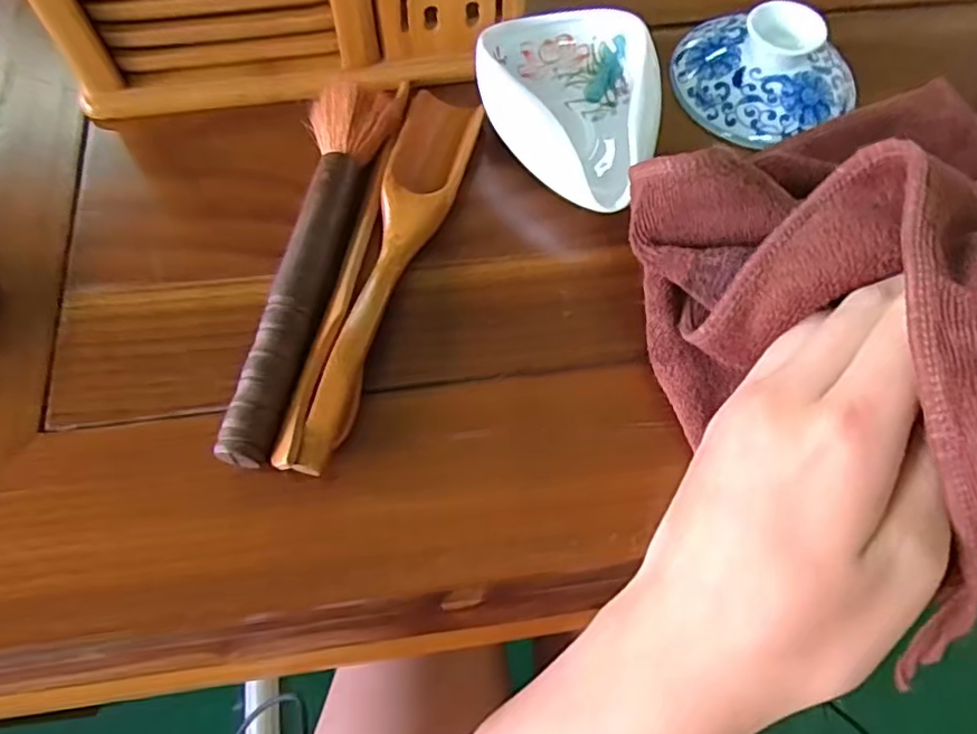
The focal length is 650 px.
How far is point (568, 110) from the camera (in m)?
0.25
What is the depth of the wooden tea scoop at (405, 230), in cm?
24.4
